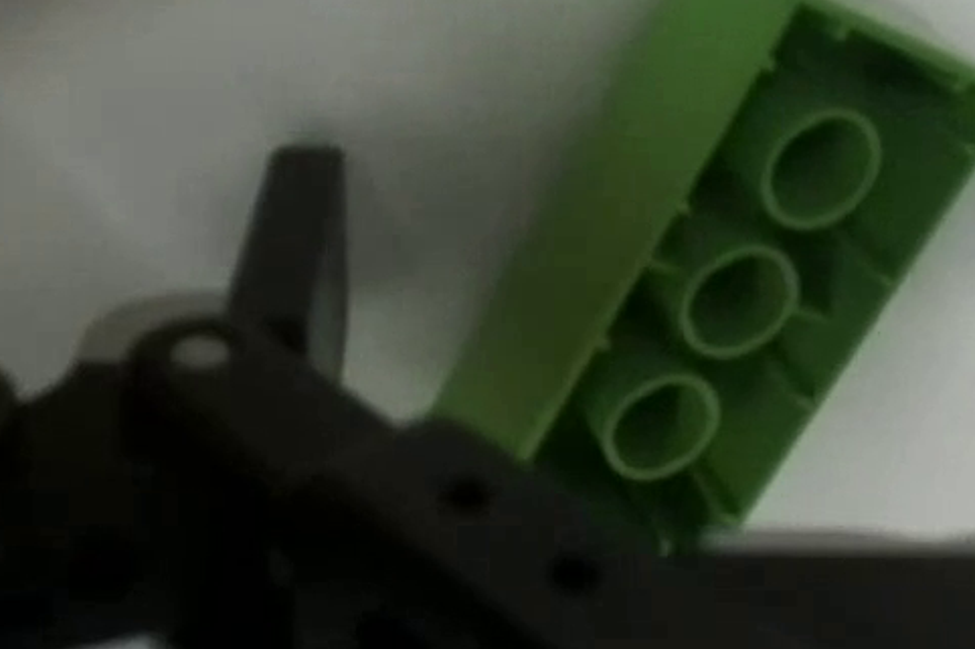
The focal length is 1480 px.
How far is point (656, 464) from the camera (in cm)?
16.5
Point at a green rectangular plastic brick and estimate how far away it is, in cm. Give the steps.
Pixel: (775, 158)
Opposite edges: (573, 159), (867, 333)
Size in pixels = sqrt((867 - 573)^2 + (333 - 159)^2) = 342 px
Physical size: about 3.7 cm
Depth = focal length * physical size / size in pixels = 1480 * 3.7 / 342 = 16.0 cm
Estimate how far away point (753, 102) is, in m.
0.150
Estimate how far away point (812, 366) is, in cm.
16.4
